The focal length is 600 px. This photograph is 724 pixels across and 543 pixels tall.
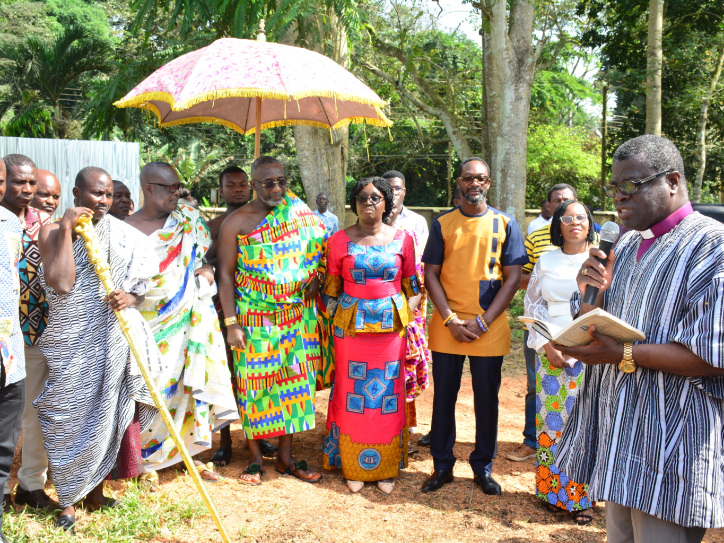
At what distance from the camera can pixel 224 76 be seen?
12.4ft

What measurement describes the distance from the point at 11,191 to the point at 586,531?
4015 mm

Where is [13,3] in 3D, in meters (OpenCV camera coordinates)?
(-13.69, -10.51, 23.40)

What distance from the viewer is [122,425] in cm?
363

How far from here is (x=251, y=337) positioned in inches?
167

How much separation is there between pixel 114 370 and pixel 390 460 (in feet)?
6.34

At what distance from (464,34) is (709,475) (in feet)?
73.1

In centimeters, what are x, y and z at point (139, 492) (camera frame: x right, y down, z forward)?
(-144, 144, 387)

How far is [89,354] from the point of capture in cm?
346

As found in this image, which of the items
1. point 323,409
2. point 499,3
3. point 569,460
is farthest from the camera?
point 499,3

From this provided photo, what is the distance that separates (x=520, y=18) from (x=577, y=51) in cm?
792

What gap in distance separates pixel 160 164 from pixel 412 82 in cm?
1169

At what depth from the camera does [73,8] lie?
28.7 m

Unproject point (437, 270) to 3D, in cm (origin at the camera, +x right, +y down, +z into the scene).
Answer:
(53, -1, 419)

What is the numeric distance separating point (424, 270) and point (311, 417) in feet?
4.45

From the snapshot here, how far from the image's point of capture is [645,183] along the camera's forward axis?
2.11m

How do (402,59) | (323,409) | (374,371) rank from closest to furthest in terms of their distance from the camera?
1. (374,371)
2. (323,409)
3. (402,59)

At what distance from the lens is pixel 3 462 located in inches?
125

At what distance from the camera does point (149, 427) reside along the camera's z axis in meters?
4.10

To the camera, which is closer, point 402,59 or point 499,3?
point 499,3

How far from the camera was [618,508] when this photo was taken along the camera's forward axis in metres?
2.37

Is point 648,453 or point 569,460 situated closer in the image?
point 648,453

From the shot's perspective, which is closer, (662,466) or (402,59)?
(662,466)
